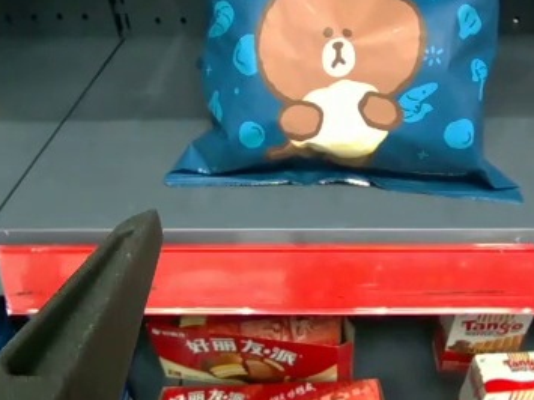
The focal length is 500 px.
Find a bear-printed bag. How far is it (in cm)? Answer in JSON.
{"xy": [348, 56], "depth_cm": 26.3}
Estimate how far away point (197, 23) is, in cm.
47.9
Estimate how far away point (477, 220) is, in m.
0.28
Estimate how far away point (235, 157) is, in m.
0.29
